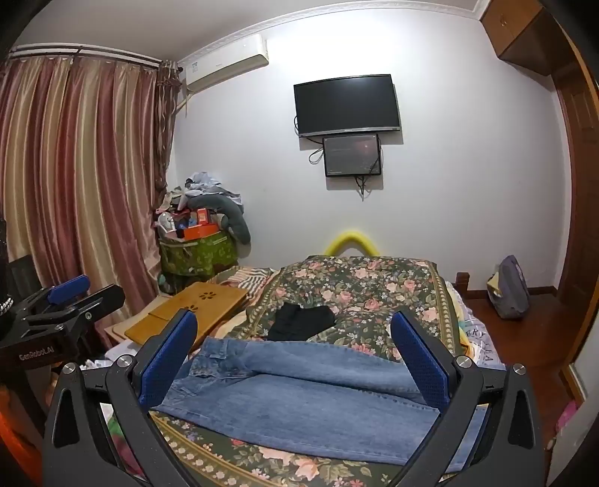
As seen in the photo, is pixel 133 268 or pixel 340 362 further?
pixel 133 268

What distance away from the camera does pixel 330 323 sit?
687 millimetres

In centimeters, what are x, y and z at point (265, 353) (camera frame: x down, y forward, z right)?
(24.9, 50.5, -6.5)

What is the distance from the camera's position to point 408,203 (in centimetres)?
146.4

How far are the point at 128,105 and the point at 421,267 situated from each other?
2.40 m

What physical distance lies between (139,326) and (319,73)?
1927 mm

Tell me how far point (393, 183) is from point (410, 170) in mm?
156

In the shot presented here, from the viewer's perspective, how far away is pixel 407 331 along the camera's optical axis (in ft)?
0.32

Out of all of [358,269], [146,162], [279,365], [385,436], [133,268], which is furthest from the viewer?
[146,162]

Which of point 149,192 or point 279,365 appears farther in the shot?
point 149,192

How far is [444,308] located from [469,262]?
1.18m

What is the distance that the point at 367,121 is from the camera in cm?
133.2

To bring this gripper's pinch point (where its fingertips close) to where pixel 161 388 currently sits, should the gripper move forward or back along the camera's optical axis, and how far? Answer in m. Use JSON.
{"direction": "back", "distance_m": 0.059}

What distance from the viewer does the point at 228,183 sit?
6.266 feet

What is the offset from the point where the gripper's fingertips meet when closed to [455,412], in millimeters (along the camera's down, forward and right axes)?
(13, -86, 48)

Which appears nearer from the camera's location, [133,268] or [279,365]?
[279,365]

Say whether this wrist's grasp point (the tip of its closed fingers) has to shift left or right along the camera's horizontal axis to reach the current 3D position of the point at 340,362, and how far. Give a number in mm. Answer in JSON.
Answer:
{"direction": "right", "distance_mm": 108}

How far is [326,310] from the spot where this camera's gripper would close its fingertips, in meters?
0.68

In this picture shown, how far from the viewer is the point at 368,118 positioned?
1.32m

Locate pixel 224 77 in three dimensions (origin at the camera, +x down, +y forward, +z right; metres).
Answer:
(-1.538, 1.600, -0.620)

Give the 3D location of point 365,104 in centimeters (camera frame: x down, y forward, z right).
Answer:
(-97.7, 129.7, 49.5)

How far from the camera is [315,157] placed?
159.9 cm

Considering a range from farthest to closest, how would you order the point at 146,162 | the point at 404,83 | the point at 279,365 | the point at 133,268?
the point at 146,162, the point at 133,268, the point at 404,83, the point at 279,365

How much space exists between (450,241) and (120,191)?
2.53 m

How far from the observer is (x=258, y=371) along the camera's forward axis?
431 millimetres

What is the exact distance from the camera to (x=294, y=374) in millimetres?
407

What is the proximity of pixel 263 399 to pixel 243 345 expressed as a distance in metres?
0.27
